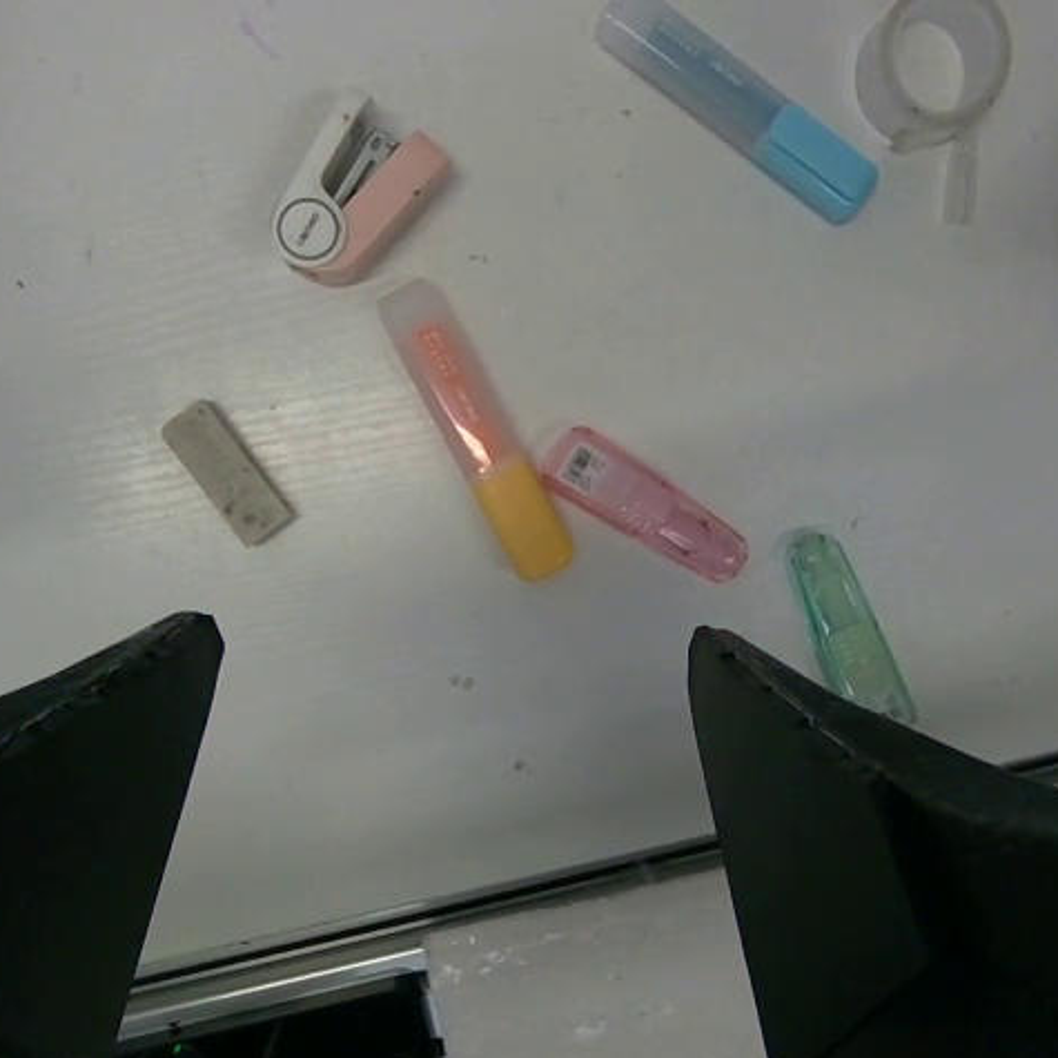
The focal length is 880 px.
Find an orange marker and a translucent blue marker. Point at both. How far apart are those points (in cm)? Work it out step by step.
Orange marker: pixel (426, 332), depth: about 31.7 cm
Translucent blue marker: pixel (742, 110), depth: about 31.4 cm
Offset in the image plane: about 14.0 cm
Depth offset = 31.7 - 31.4 = 0.3 cm
Total distance = sqrt(offset in the image plane^2 + depth offset^2) = sqrt(14.0^2 + 0.3^2) = 14.0 cm
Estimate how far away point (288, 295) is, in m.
0.324
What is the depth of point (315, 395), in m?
0.328
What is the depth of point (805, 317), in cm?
33.3
